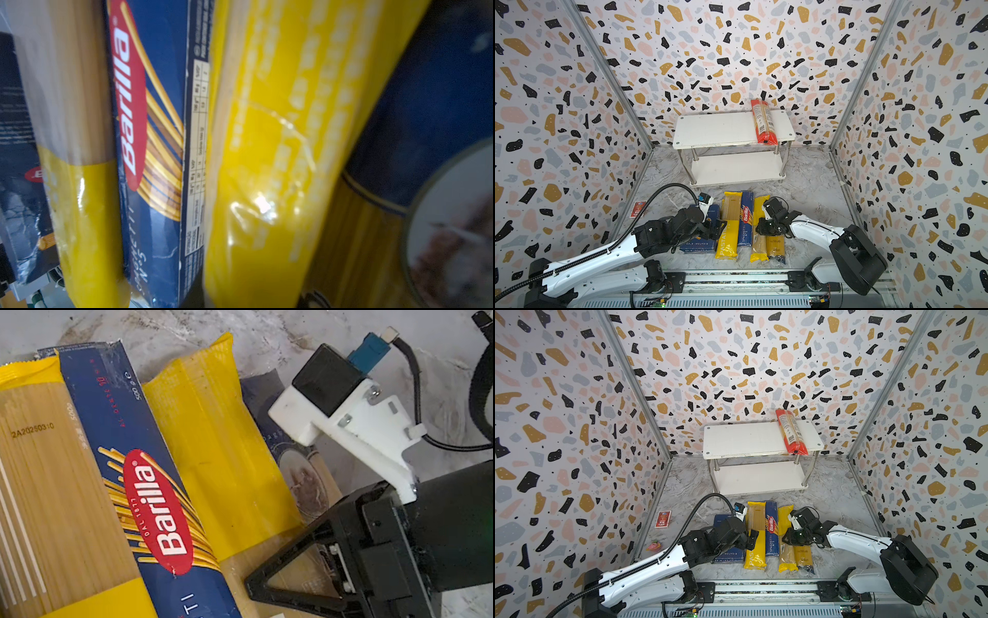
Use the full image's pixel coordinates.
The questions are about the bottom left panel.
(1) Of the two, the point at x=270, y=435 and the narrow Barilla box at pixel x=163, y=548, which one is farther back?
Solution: the point at x=270, y=435
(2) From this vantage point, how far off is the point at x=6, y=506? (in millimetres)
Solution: about 203mm
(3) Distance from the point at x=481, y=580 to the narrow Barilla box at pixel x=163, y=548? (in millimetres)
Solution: about 163mm
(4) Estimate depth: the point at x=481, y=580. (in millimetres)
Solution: about 248mm
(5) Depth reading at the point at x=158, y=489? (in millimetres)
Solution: about 270mm
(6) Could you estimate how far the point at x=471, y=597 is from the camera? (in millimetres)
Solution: about 441mm
